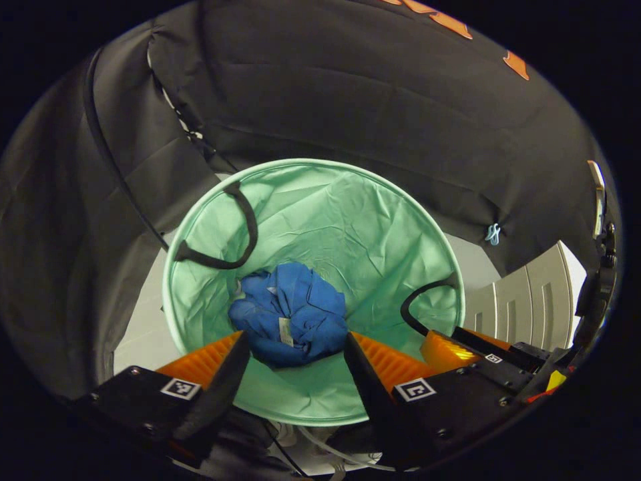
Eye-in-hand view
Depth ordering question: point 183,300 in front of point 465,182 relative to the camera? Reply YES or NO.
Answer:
YES.
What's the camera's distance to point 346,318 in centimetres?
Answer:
51.2 cm.
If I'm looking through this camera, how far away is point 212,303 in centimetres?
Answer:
25.0 cm.
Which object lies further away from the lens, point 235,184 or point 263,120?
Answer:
Point 263,120.
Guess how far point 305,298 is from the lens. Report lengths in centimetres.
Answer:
46.5 cm.
